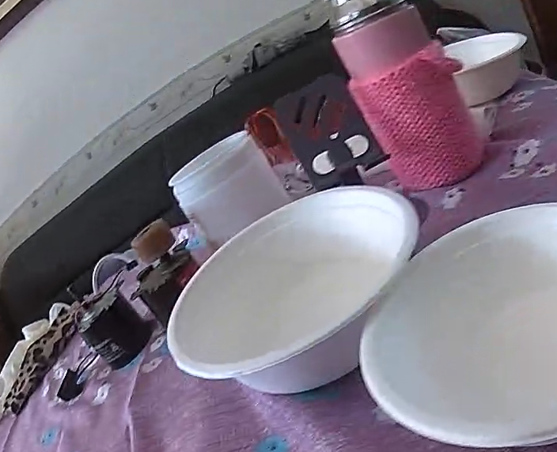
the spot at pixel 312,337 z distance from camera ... 20.1 cm
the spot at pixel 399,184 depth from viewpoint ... 42.4 cm
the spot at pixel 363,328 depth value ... 21.5 cm
